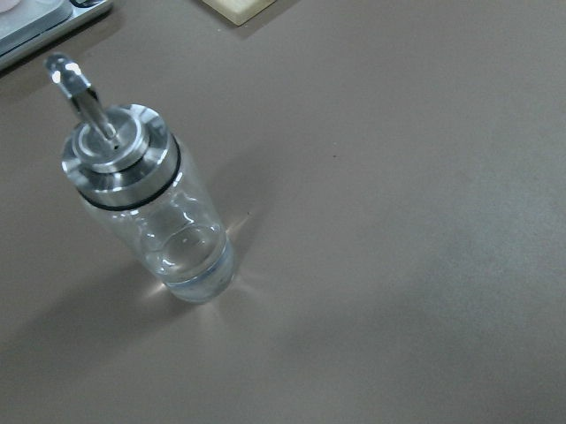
Need depth of pixel (x=521, y=171) from the camera.
Answer:
35.8 cm
Pixel (x=216, y=78) vs pixel (x=235, y=195), which is nearer the lens?
Answer:
pixel (x=235, y=195)
Camera distance of pixel (x=385, y=66)?
Answer:
42.0 cm
Measure the straight-line distance from pixel (x=385, y=66) to pixel (x=216, y=78).
Answer:
17.5 cm
Range to pixel (x=508, y=185)?
Answer:
35.3 cm
